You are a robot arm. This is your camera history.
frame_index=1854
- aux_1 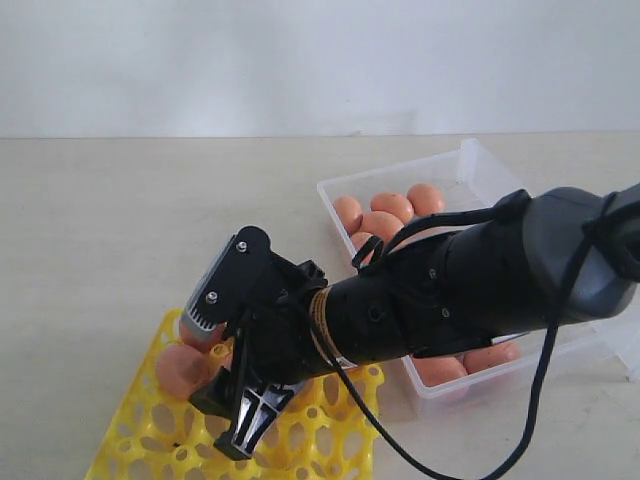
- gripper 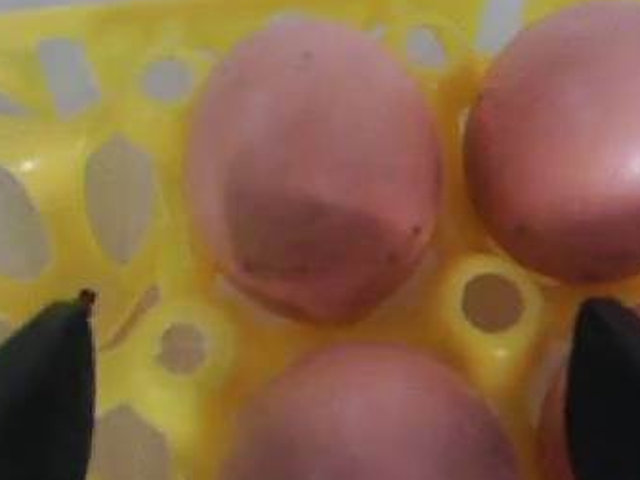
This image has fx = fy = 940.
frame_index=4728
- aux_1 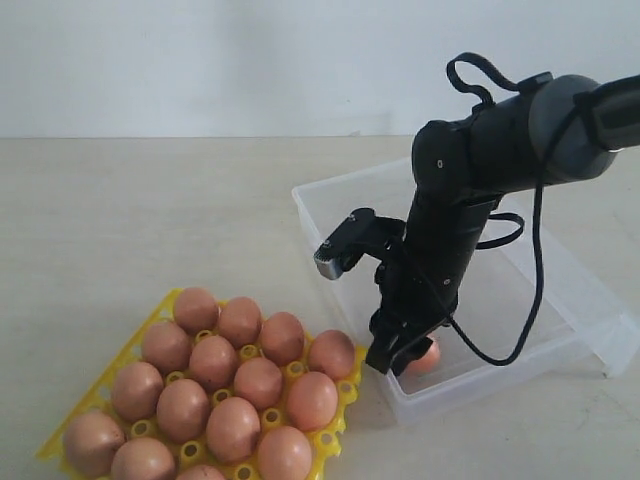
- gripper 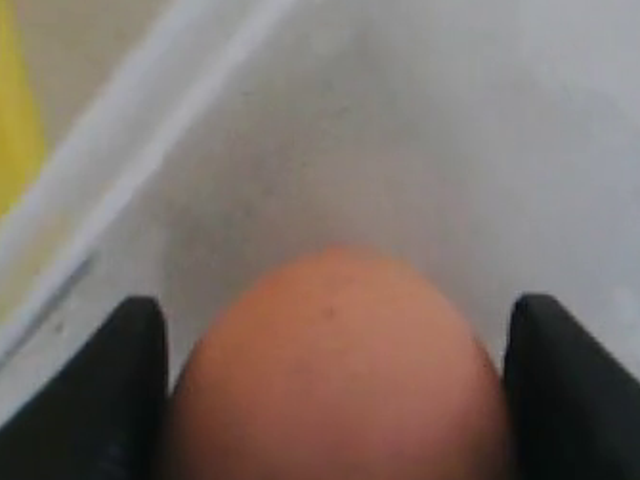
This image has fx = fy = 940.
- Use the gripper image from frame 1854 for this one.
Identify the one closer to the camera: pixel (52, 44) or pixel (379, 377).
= pixel (379, 377)
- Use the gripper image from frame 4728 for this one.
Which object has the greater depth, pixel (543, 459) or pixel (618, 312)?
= pixel (618, 312)
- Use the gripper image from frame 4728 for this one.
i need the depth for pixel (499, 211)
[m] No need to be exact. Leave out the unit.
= 0.13
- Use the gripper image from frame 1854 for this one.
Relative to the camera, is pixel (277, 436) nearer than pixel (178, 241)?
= yes
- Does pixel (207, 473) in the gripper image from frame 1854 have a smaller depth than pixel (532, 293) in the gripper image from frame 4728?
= no
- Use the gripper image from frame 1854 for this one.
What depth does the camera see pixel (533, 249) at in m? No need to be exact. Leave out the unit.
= 0.15
